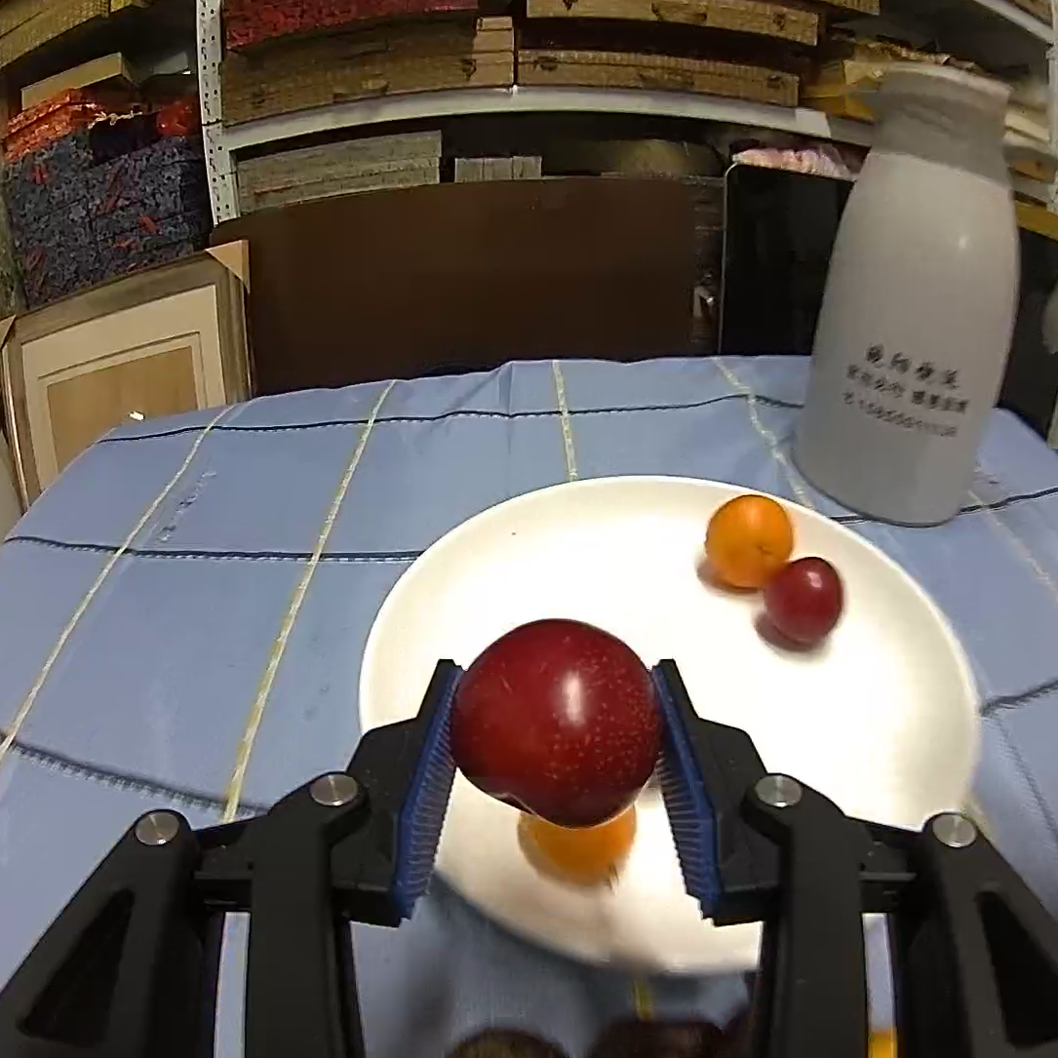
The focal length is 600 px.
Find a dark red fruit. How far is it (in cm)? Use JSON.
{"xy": [554, 725], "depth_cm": 9.4}
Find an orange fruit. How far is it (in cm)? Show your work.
Location: (749, 536)
Endpoints: (749, 494), (749, 588)
Span in the image = 588 - 494 = 94 px
Real span ≈ 4.6 cm
Depth = focal length * real span / span in the image = 600 * 4.6 / 94 = 29.4 cm
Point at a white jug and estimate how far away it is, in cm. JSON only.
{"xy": [922, 268], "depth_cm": 27.3}
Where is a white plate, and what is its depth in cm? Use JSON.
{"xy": [874, 717], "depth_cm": 23.0}
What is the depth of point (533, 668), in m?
0.10
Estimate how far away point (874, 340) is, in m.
0.31
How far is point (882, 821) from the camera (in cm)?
18.3
